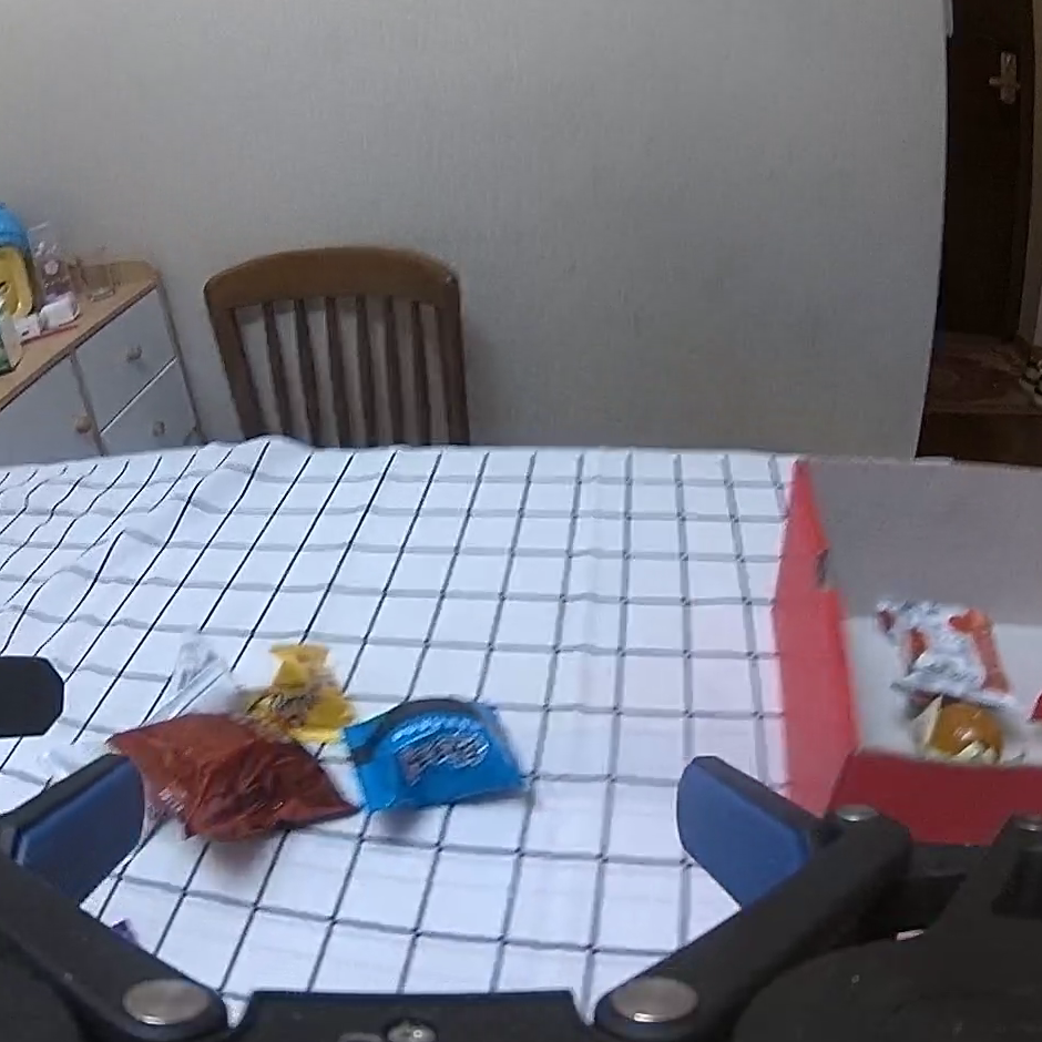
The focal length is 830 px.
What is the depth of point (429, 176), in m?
1.131
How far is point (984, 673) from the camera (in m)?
0.342
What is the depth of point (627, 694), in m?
0.428
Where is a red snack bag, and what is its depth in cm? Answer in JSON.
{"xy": [212, 774], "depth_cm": 34.2}
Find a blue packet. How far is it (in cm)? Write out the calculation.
Position in the image: (440, 748)
Endpoints: (354, 766), (505, 737)
Span in the image = √((505 - 354)² + (766 - 737)²) = 154 px
Actual span ≈ 7.3 cm
Distance from the camera = focal length · actual span / span in the image = 830 · 7.3 / 154 = 39.3 cm
